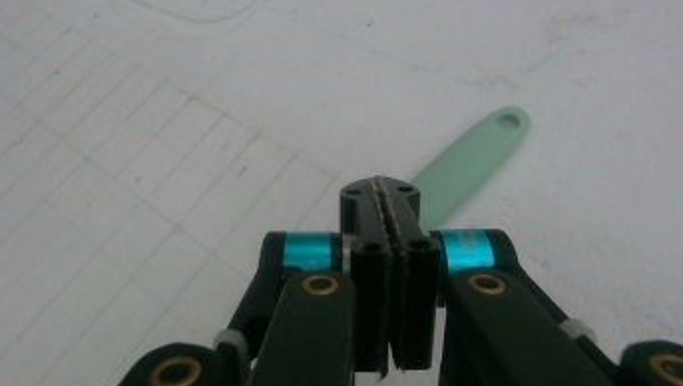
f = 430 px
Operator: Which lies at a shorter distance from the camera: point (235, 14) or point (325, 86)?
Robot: Point (325, 86)
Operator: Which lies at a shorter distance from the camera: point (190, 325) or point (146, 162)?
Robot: Point (190, 325)
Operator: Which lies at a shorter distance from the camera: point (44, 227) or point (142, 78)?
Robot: Point (44, 227)
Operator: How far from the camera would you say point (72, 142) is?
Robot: 18.6 centimetres
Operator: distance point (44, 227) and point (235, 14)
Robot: 12.8 centimetres
